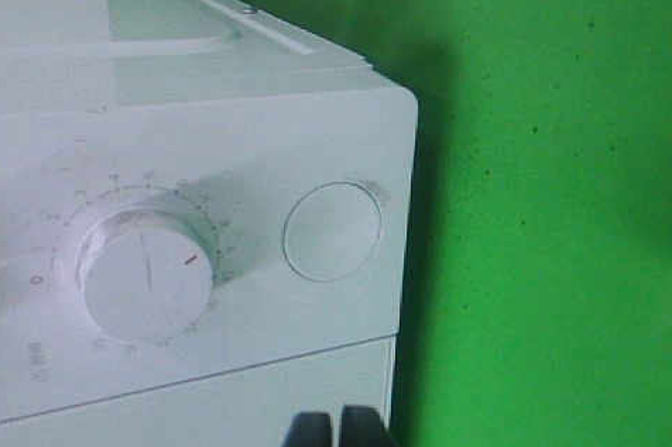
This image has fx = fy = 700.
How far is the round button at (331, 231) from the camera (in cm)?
22.9
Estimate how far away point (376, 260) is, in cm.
24.3
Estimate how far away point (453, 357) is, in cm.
25.9
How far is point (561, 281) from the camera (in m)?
0.200
